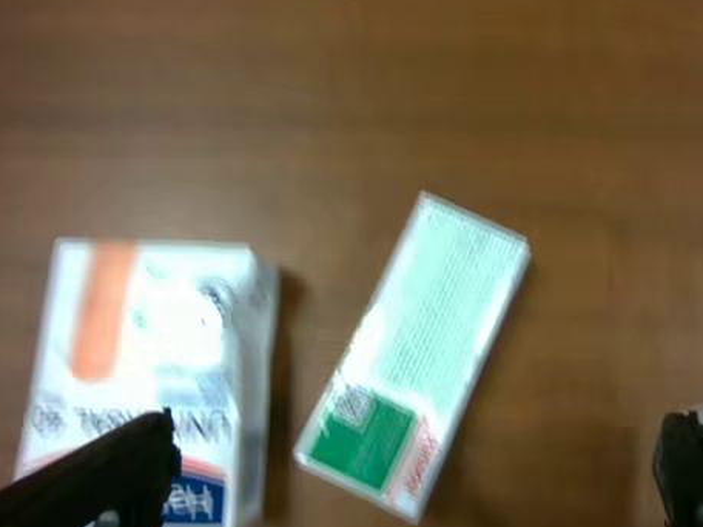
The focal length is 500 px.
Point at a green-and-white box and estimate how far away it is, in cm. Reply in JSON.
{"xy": [410, 350], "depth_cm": 20.3}
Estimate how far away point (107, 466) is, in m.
0.075
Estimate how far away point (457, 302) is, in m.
0.209
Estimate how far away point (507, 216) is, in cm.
24.6
